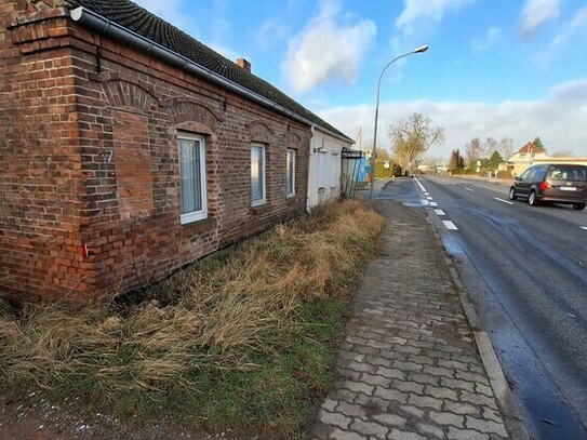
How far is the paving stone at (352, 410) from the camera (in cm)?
256.8
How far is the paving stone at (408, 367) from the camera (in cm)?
315.4
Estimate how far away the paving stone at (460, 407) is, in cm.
260.0
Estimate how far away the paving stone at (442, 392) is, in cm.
279.1
